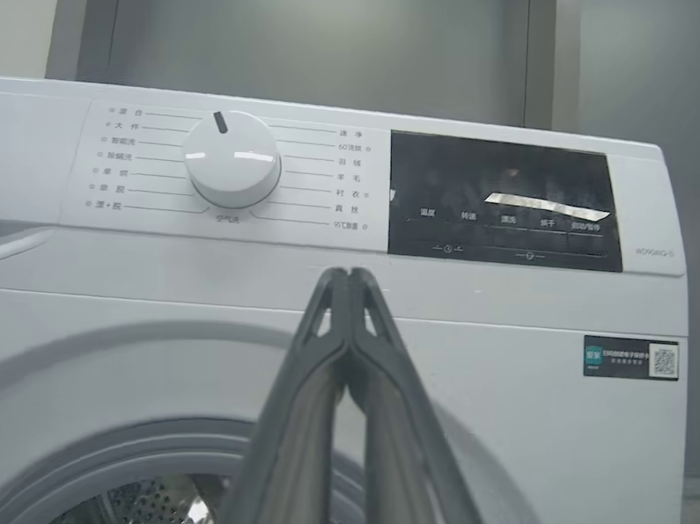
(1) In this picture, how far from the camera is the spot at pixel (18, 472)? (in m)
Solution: Approx. 0.242 m
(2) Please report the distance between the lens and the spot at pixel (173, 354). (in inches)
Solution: Approx. 9.7 in
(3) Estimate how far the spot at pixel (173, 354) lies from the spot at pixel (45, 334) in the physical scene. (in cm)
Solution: Approx. 6.8 cm
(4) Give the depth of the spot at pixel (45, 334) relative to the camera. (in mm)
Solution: Approx. 234 mm
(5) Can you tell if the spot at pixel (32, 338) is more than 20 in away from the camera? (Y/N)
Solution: N
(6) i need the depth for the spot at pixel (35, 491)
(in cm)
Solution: Approx. 24.2 cm
